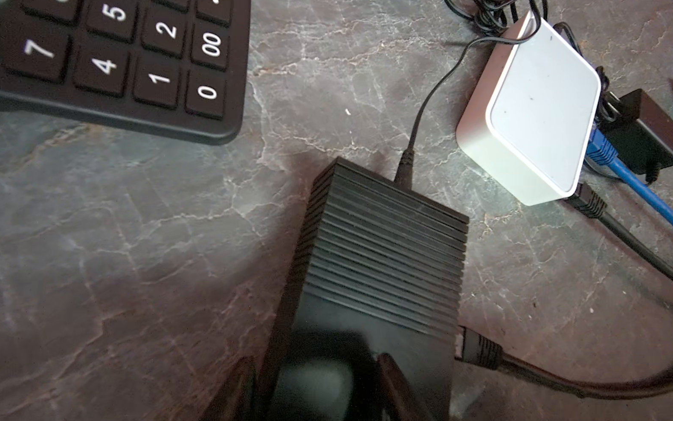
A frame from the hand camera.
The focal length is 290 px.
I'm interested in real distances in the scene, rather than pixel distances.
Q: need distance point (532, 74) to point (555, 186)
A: approx 6.6 cm
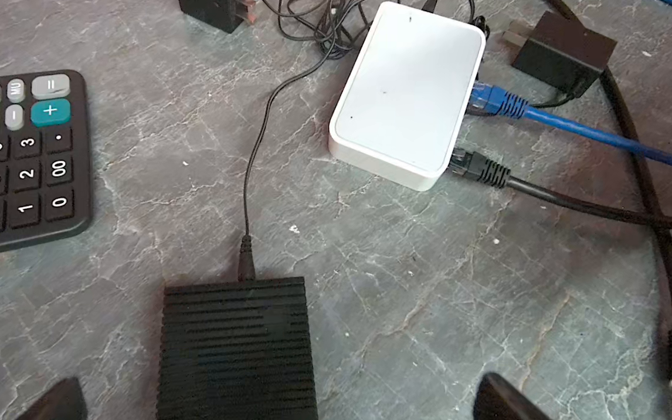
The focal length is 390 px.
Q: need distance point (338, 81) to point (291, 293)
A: approx 15.6 cm
